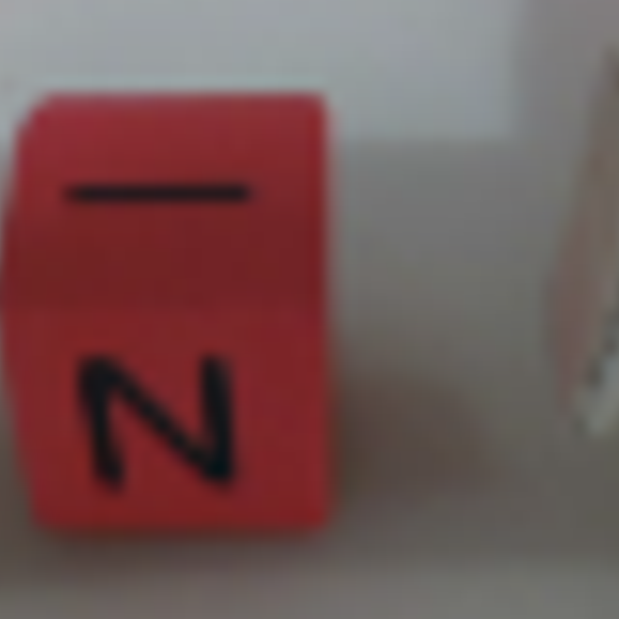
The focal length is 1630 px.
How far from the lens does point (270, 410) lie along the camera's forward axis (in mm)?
169

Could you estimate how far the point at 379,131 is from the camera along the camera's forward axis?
0.238 metres

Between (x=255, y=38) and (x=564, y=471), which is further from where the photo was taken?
(x=255, y=38)

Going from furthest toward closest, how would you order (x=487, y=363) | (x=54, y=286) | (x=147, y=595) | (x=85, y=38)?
1. (x=85, y=38)
2. (x=487, y=363)
3. (x=147, y=595)
4. (x=54, y=286)

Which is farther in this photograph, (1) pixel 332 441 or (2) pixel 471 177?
(2) pixel 471 177

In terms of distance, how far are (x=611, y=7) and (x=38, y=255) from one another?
12.8cm

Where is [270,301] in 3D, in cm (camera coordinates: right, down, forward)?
(-0.4, -0.1, 15.9)

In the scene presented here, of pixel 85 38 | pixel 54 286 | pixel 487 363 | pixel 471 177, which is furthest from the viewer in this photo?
pixel 85 38

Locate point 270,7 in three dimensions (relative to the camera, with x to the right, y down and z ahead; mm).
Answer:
(-6, -48, 258)

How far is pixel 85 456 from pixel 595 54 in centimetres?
11.6

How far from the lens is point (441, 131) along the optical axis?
238mm

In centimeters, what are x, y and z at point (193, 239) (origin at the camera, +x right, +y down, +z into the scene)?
(-1.2, -0.7, 16.5)

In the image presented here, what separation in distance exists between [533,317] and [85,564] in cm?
6.8

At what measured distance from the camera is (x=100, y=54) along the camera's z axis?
25.0cm

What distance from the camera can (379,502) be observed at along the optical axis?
0.190 m

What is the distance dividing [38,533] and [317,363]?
0.043 metres

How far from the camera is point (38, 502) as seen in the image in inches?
7.03

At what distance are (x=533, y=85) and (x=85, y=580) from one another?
10.8cm

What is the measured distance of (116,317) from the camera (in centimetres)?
15.9

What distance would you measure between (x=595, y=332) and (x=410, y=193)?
5.8 centimetres

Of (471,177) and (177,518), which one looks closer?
(177,518)

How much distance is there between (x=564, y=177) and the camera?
23.1 cm

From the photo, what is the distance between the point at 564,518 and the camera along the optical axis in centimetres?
18.9
